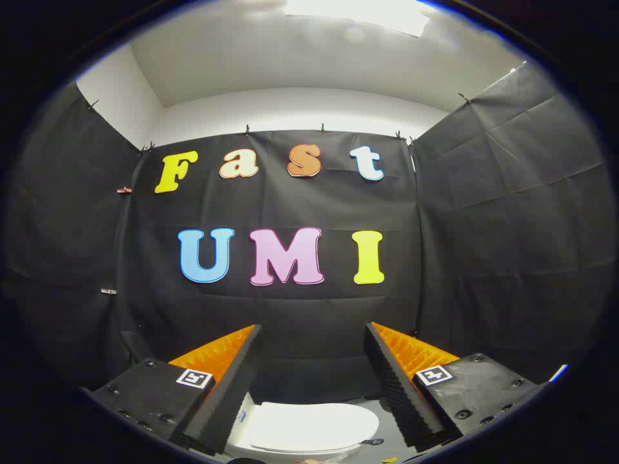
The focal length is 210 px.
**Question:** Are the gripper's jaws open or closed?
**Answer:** The gripper's jaws are open.

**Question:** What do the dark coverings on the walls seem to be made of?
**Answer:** Black fabric

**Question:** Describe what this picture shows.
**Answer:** A wide-angle view from a gripper with orange and black fingers faces a black curtain with colourful letters spelling "Fast UMI", with a white toilet-like object below.

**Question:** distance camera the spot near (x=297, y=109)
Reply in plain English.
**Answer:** Roughly 68.6 inches.

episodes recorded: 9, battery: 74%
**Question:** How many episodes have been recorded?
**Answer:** 9 episodes have been recorded.

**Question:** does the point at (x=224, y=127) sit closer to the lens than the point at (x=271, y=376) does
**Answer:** No.

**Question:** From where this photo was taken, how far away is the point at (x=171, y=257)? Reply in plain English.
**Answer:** About 36.3 inches from the camera.

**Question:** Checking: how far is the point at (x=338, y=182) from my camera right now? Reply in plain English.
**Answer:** 44.8 inches or so.

